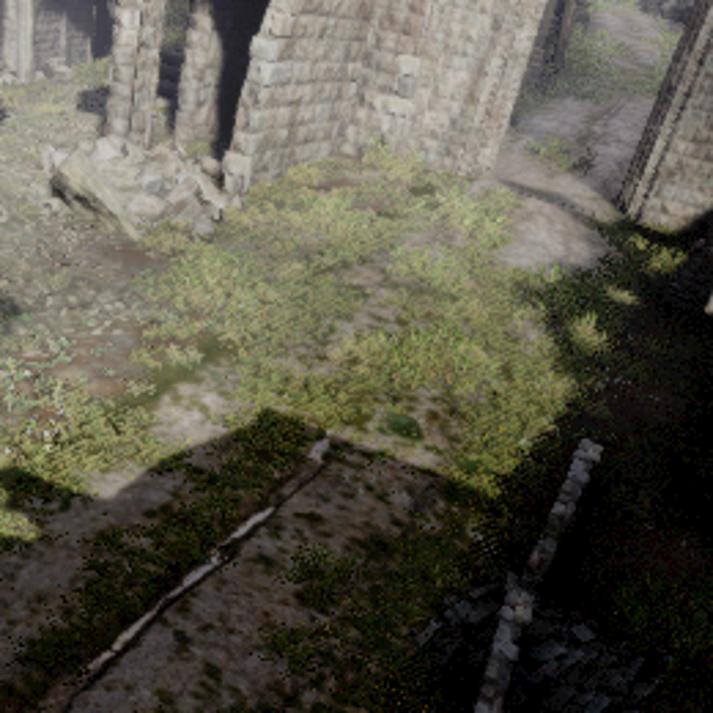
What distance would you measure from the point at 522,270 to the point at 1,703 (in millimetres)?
13121

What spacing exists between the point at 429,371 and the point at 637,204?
34.6ft

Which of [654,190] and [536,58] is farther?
[536,58]

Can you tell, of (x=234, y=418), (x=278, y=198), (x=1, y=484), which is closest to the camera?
(x=1, y=484)

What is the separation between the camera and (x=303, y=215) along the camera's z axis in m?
17.7

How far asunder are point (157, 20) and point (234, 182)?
4078 mm

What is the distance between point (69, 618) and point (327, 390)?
18.0 ft

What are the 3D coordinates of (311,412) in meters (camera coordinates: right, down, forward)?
(-0.62, 0.77, 11.30)

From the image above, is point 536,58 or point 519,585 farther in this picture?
point 536,58

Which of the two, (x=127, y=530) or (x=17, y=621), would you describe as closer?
(x=17, y=621)

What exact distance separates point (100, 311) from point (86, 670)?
7.15 metres

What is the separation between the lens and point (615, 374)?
47.0 ft

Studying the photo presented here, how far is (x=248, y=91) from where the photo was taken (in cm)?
1776

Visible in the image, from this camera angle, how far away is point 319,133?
832 inches

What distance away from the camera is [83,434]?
988cm

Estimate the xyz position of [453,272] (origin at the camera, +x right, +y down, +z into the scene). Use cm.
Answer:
(162, -135, 1665)

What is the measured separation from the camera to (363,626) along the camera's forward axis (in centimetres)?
793

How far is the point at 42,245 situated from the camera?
47.8ft

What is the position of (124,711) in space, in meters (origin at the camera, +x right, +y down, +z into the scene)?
(-1.82, 2.80, 6.39)

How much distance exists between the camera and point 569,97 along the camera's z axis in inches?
1270

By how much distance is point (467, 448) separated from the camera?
11079 mm

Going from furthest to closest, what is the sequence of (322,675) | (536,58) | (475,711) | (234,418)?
(536,58)
(234,418)
(322,675)
(475,711)

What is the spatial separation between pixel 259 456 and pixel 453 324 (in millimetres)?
5301
